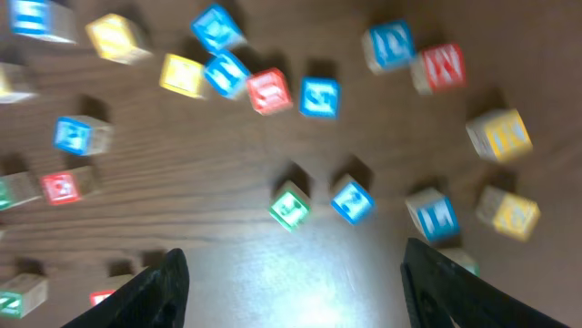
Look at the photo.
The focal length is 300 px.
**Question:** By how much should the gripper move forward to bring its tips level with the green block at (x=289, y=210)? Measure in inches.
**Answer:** ~6.2 inches

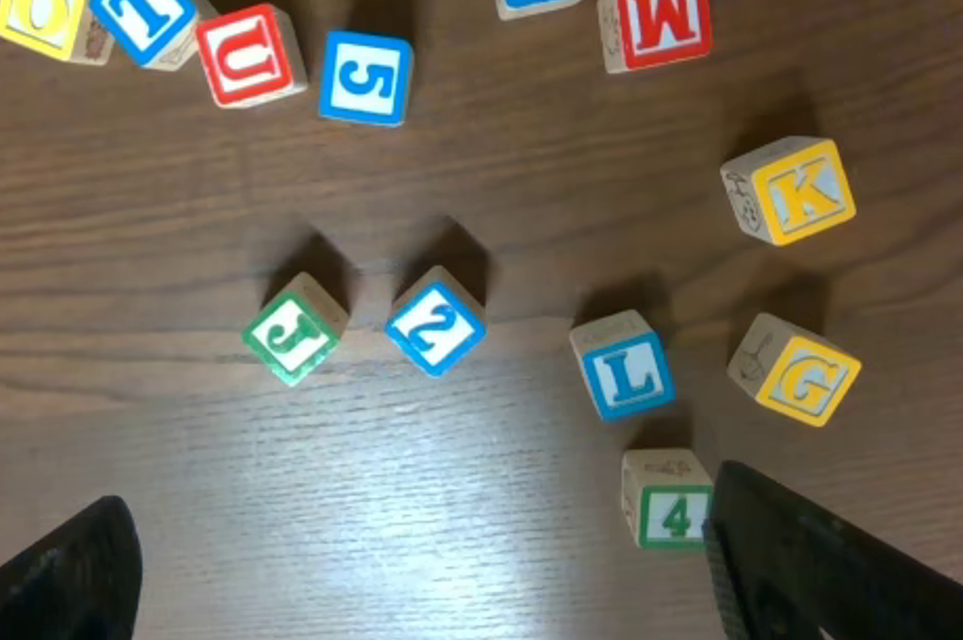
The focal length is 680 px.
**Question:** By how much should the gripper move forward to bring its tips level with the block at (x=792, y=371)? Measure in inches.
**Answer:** ~6.0 inches

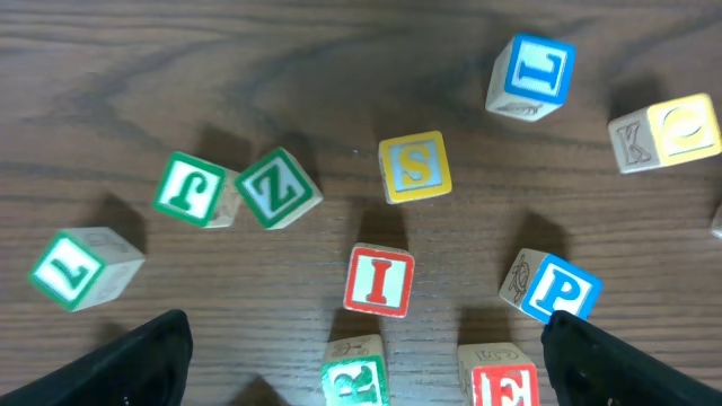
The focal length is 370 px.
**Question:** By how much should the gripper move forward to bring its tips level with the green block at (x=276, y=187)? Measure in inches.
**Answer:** ~3.5 inches

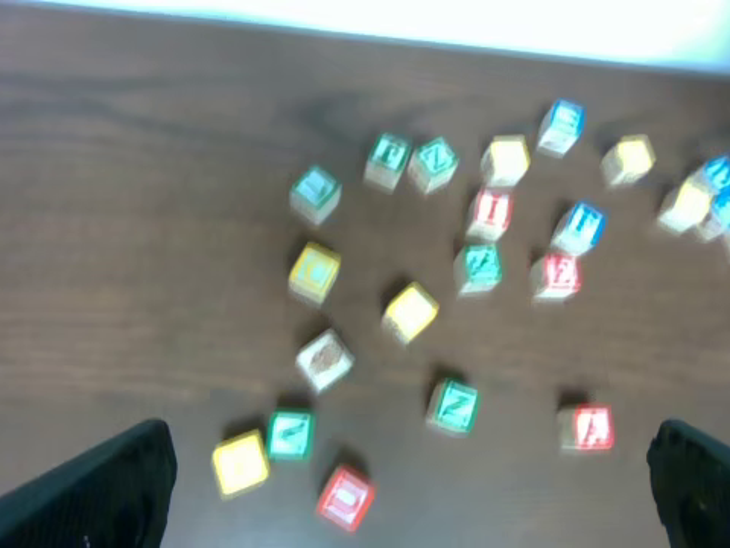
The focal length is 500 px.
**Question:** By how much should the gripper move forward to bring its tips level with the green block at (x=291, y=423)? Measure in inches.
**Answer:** ~7.7 inches

